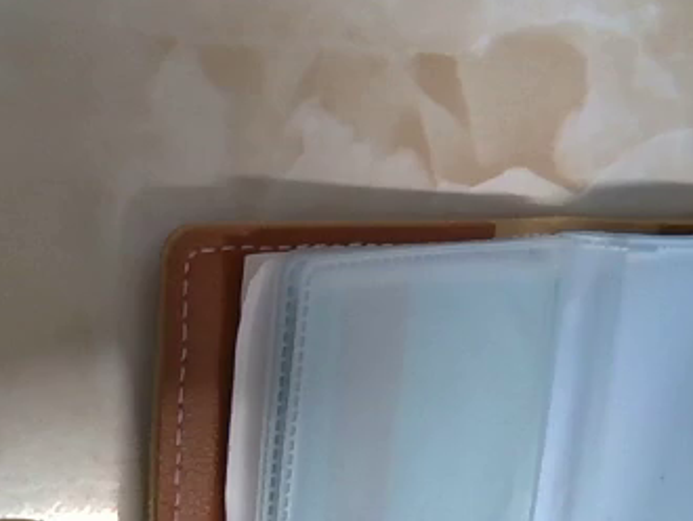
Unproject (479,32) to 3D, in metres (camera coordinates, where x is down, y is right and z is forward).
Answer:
(-0.037, 0.021, 0.137)

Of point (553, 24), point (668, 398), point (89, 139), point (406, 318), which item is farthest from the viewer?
point (668, 398)

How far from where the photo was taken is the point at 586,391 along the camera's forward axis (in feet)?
0.512

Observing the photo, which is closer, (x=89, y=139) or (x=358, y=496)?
(x=89, y=139)

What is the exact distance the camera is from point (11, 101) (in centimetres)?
9.6

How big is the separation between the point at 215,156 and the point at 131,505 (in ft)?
0.169

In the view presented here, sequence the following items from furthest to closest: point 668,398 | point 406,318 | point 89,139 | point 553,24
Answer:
point 668,398 > point 553,24 > point 406,318 > point 89,139

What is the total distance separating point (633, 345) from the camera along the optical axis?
160 millimetres

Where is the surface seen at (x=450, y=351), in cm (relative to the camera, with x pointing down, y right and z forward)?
(1.4, 1.6, 13.3)

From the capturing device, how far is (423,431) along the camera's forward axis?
0.133 metres

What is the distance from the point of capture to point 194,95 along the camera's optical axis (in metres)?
0.110

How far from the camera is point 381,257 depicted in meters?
0.121

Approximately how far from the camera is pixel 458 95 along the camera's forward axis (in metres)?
0.138

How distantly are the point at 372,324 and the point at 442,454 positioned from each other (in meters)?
0.028

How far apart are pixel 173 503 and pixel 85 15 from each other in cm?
6.7

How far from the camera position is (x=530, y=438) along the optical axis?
0.149 metres

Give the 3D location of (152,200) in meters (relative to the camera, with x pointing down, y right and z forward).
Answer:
(-0.008, -0.026, 0.109)

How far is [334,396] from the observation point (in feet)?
0.397

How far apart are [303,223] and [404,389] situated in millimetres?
30

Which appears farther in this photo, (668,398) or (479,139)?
(668,398)

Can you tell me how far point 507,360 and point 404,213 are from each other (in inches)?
1.19

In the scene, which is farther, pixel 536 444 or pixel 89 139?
pixel 536 444

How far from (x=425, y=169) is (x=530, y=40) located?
1.17 inches
